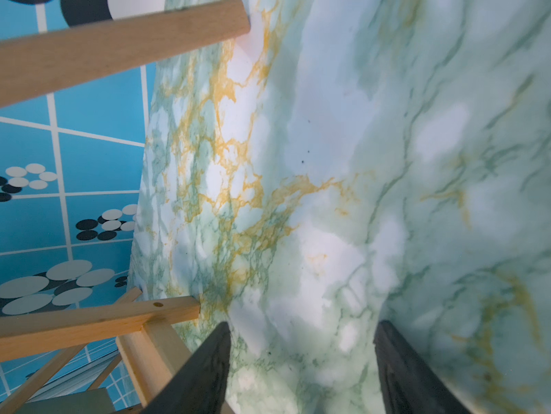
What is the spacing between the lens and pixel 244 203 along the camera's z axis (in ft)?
0.510

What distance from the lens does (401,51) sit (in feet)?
0.249

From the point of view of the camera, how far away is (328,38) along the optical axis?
0.314 ft

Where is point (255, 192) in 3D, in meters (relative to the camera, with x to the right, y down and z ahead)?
(-0.011, -0.009, 0.145)

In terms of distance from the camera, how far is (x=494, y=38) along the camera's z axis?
0.058 metres

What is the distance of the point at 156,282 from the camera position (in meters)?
0.325

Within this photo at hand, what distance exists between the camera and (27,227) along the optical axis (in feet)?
1.156

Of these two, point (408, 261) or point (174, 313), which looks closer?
point (408, 261)

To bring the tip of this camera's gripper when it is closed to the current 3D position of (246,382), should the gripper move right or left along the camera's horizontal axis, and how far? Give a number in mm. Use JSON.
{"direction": "left", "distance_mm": 32}

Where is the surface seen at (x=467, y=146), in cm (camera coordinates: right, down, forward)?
(5.9, -1.8, 6.6)

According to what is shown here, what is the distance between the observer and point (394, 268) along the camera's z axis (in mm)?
87

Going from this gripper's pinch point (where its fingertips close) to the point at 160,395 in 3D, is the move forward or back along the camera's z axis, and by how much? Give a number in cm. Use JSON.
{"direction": "back", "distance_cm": 3.0}

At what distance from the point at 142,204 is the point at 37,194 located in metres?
0.123

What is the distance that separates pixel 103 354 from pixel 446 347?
943 millimetres

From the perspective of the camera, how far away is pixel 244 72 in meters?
0.139

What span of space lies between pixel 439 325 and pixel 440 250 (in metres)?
0.026

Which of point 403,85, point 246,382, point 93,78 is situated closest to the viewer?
point 403,85

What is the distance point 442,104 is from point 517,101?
0.018m

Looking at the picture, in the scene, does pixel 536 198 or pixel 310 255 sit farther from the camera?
pixel 310 255

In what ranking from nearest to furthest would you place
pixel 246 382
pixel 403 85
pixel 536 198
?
pixel 536 198
pixel 403 85
pixel 246 382

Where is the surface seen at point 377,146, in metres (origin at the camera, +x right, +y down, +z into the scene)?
(0.040, -0.022, 0.086)

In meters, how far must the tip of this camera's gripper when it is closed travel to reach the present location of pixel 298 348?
0.046

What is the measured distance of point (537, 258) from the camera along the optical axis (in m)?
0.057

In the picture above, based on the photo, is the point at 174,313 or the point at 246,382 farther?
the point at 174,313

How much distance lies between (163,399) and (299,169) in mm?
93

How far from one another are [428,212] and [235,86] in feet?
0.419

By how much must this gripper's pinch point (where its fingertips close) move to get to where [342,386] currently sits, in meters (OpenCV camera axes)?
(0.023, 0.034, 0.018)
